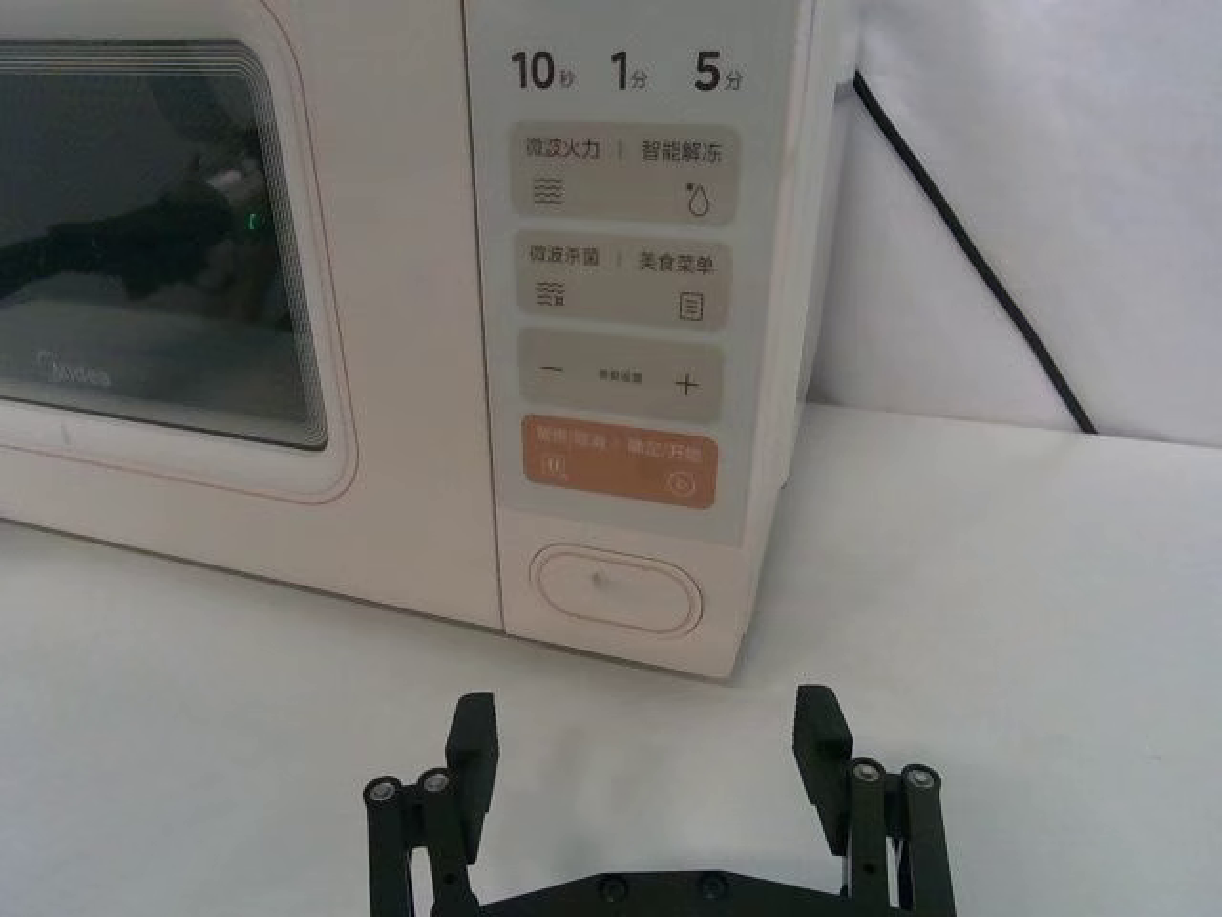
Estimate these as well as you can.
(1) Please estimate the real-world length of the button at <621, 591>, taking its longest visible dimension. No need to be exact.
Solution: 6 cm
